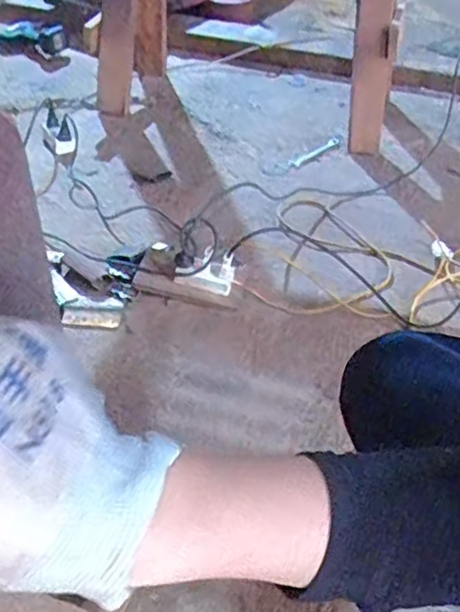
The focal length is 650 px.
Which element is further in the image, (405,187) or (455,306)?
(405,187)

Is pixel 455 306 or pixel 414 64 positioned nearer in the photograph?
pixel 455 306

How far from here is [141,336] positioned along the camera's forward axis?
44.87 inches

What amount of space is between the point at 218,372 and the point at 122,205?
54.1 centimetres

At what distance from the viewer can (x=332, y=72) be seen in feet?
6.651

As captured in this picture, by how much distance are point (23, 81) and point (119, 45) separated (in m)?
0.364

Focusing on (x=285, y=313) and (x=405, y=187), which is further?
(x=405, y=187)

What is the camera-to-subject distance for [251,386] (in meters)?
1.048

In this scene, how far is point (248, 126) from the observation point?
5.847 ft

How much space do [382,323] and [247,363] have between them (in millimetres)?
274

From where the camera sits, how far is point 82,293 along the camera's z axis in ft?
3.931

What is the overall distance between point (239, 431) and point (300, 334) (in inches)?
9.51

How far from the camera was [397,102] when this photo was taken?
1899mm

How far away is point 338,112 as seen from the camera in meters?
1.880

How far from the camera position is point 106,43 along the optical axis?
188.8 centimetres

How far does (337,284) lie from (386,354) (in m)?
0.640

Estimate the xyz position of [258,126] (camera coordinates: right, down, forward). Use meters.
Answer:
(0.080, -0.483, 1.771)

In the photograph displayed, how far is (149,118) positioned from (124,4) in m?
0.317

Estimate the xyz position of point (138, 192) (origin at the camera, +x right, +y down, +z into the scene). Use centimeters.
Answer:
(-20.3, -25.2, 147.6)

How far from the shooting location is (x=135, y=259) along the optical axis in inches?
48.94

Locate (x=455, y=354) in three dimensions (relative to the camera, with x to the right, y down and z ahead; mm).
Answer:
(215, 47, 607)

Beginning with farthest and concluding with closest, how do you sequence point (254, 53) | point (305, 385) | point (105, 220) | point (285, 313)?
point (254, 53)
point (105, 220)
point (285, 313)
point (305, 385)

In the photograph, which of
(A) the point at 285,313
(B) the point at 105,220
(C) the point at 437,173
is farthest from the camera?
(C) the point at 437,173
